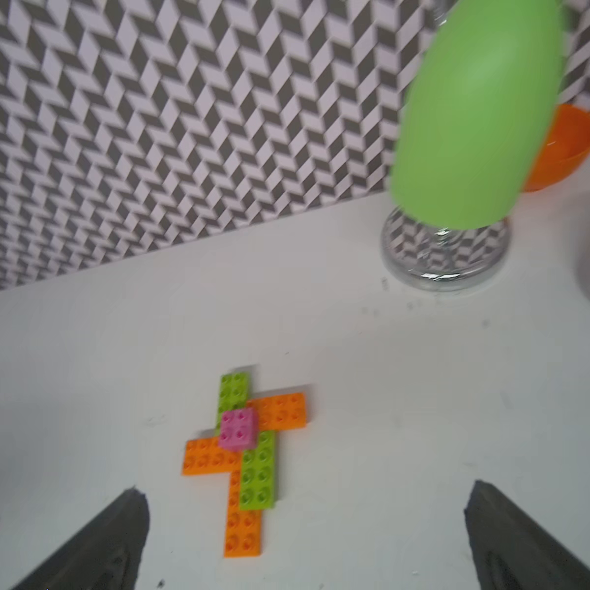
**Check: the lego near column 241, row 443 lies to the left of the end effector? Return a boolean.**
True

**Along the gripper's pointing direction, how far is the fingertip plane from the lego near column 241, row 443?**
14.8 centimetres

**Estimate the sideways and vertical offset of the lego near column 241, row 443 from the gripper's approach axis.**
Left 3.3 centimetres, then down 14.8 centimetres

